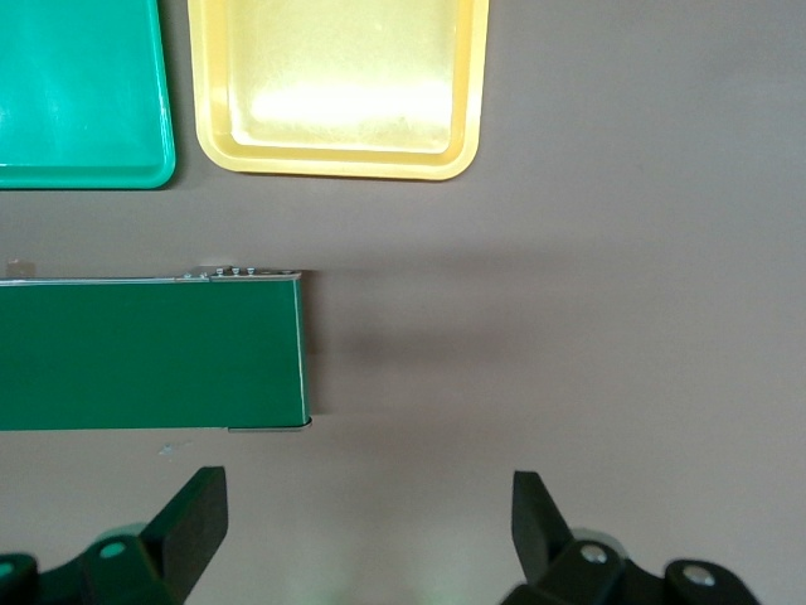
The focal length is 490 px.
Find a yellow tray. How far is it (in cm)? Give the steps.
Pixel: (311, 87)
Edges: (194, 90), (481, 90)
Apparent size = 481 - 194 = 287 px
Physical size ≈ 26.4 cm
Distance = focal length · physical size / apparent size = 490 · 26.4 / 287 = 45.1 cm
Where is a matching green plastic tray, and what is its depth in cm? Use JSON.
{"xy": [85, 112], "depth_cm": 47.1}
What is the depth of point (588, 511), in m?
0.60
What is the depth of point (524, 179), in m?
0.49
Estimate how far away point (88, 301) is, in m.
0.45
